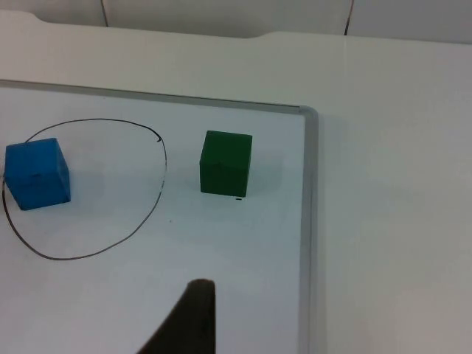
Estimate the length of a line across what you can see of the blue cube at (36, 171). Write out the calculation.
Real size ≈ 6.7 cm
Opposite edges: (30, 141), (43, 206)
Size in pixels = √((43 − 30)² + (206 − 141)²) = 66 px
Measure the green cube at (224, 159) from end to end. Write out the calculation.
Real size ≈ 6.6 cm
Opposite edges: (221, 194), (228, 132)
Size in pixels = √((228 − 221)² + (194 − 132)²) = 62 px
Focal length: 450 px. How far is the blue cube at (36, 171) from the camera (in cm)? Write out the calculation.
Distance = focal length × real size ÷ size in pixels = 450 × 6.7 ÷ 66 = 45.7 cm
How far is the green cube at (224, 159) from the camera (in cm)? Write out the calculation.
Distance = focal length × real size ÷ size in pixels = 450 × 6.6 ÷ 62 = 47.9 cm
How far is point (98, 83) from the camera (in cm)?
62.0
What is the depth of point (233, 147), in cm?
46.1
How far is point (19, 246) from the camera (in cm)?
44.0
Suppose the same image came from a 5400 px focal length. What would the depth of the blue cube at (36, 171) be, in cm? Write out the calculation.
Distance = focal length × real size ÷ size in pixels = 5400 × 6.7 ÷ 66 = 548.2 cm
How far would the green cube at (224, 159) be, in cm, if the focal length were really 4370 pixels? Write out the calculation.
Distance = focal length × real size ÷ size in pixels = 4370 × 6.6 ÷ 62 = 465.2 cm
